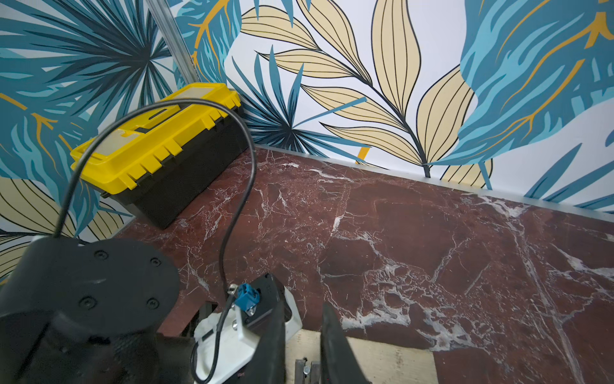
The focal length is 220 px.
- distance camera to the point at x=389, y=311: 306 mm.
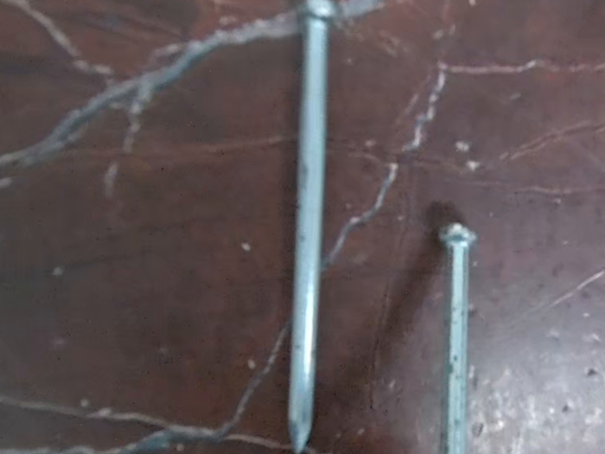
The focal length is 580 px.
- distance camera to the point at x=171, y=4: 95 mm.
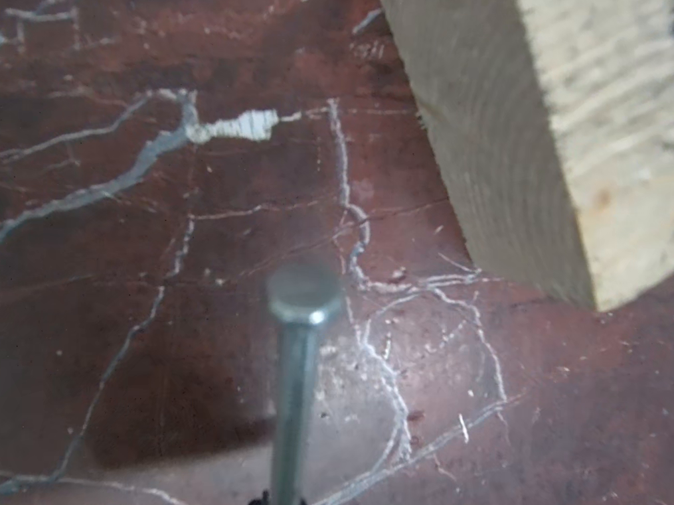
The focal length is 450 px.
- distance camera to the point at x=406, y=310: 121 mm.
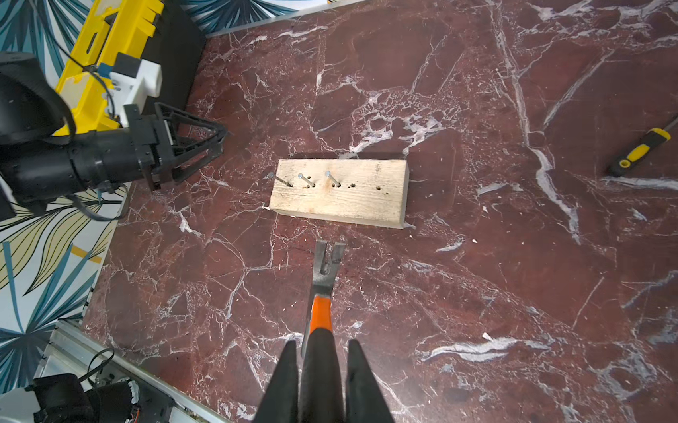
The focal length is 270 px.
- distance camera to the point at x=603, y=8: 363 mm.
